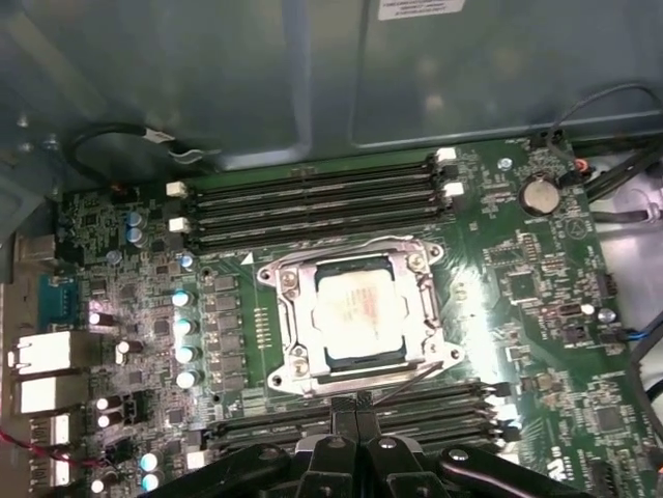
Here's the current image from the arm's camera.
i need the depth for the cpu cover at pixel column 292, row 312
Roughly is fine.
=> 22 centimetres
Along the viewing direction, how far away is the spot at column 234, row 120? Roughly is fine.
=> 20 centimetres
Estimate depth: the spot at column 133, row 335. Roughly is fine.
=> 22 centimetres
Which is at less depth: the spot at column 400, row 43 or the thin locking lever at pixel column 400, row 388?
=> The spot at column 400, row 43
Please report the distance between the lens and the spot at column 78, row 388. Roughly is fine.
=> 20 centimetres
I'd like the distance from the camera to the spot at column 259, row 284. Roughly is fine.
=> 22 centimetres
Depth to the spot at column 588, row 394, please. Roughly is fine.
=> 21 centimetres
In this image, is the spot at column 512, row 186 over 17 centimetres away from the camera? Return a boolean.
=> True
